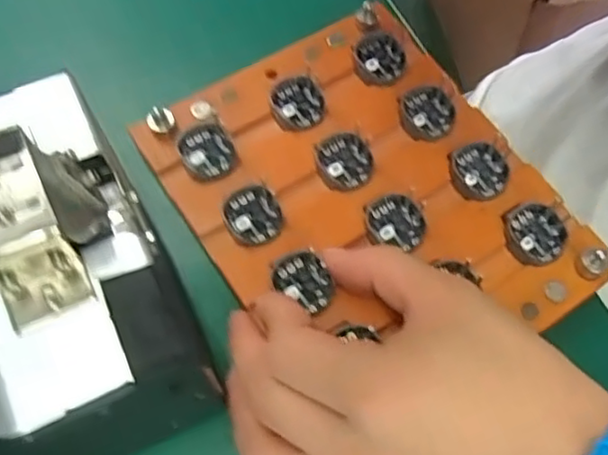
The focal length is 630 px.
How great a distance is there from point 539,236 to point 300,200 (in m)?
0.11

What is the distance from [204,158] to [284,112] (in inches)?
1.77

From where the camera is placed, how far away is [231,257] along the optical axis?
28.5 centimetres

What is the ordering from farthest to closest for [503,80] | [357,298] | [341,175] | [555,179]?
[503,80], [555,179], [341,175], [357,298]

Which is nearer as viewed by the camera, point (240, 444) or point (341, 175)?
point (240, 444)

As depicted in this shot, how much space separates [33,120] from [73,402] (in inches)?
4.32

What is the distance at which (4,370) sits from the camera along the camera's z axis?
20.0cm

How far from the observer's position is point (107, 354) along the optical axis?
0.20 metres

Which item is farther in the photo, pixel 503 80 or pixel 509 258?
pixel 503 80

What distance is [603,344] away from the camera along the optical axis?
259 millimetres

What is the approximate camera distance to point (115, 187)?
0.775 feet

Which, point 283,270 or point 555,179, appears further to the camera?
point 555,179

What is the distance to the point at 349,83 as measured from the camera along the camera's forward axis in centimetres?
32.2

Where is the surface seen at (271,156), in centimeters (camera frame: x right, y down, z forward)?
(-1.5, -3.4, 30.3)

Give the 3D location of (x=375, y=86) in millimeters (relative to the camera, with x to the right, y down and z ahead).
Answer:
(37, -72, 319)

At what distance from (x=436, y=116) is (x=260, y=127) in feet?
0.28

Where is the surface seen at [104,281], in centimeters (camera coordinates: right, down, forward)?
(-6.3, 1.7, 20.9)

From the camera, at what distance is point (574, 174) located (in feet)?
1.24

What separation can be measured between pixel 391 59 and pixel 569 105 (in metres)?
0.15

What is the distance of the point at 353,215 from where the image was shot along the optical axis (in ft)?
0.95

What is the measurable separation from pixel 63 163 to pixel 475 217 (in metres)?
0.17

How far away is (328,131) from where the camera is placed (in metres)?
0.31

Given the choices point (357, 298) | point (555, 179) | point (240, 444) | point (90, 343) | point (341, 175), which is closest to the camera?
point (90, 343)
